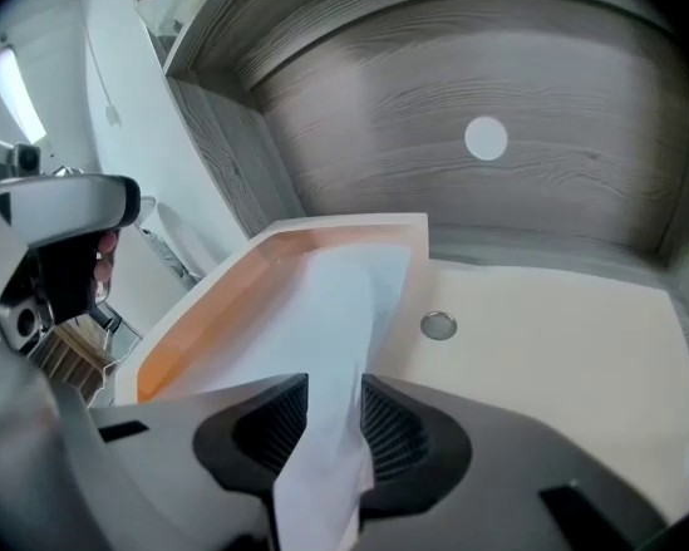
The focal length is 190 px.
- What depth would a depth sensor at the camera report for the white round plug near <486, 138> (cm)? No need to be exact.
= 16
- What's the difference between how far the spot at pixel <306, 180> is and how far the spot at pixel <363, 124> is from the camera (cm)? No need to be exact.
= 10
- Find the distance between the spot at pixel <444, 132> and the camera. I need it in cm. No need to be exact.
= 18
- Judging by depth only, is the spot at pixel <363, 231> nearer to the viewer than the spot at pixel <250, 177>?
= Yes
